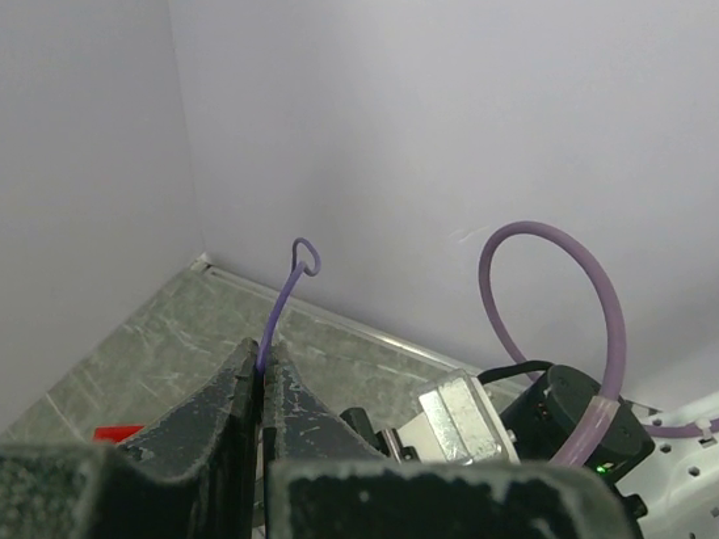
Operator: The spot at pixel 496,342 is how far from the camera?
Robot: Around 34.0 in
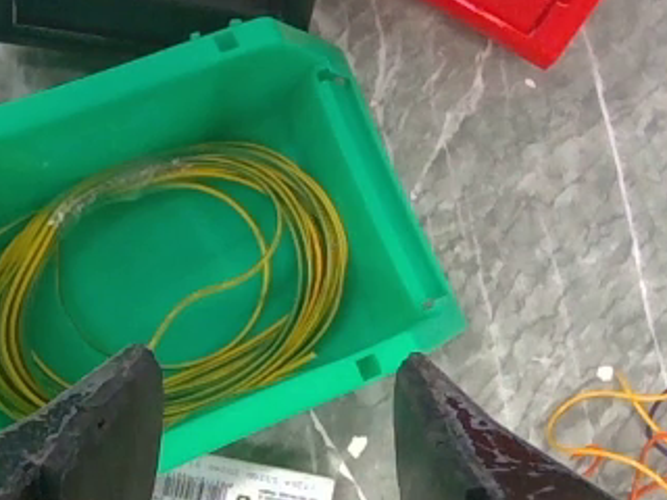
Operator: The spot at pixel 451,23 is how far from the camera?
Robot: Around 15.8 in
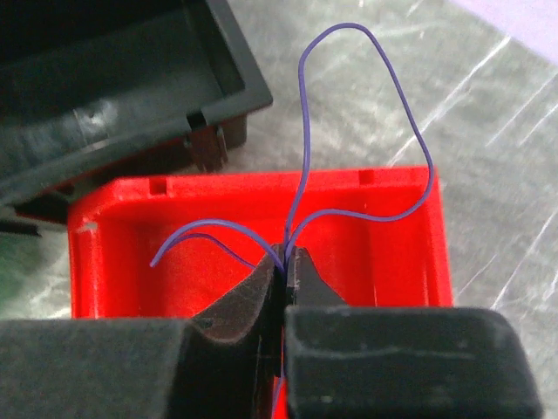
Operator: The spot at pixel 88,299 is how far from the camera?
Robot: Around 7.4 in
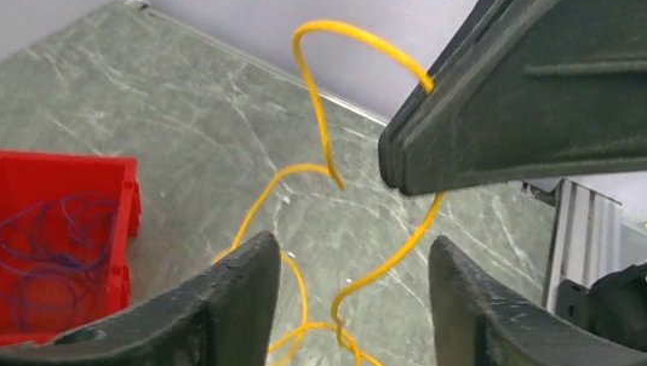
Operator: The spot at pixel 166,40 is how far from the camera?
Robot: Around 30.0 in
